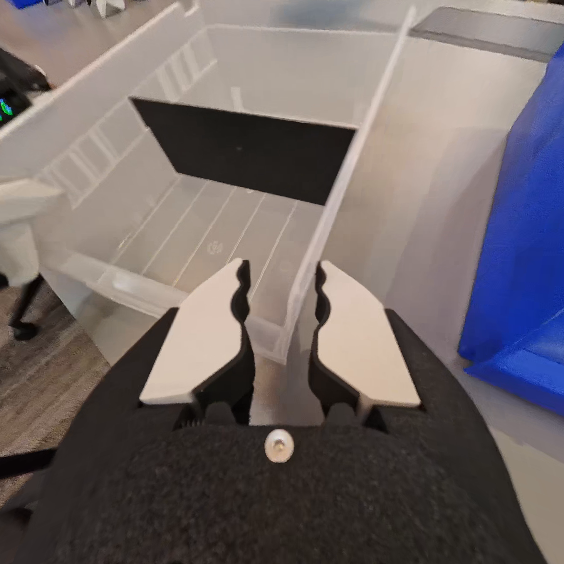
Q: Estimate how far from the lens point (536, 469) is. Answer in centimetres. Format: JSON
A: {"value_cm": 13.1}
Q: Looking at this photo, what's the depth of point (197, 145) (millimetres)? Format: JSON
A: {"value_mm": 223}
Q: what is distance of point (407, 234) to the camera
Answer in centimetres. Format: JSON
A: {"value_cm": 20.8}
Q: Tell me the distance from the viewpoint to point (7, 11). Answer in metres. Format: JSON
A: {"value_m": 0.720}
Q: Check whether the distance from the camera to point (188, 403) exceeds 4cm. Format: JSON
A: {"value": true}
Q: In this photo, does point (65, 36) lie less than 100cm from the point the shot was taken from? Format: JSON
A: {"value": true}
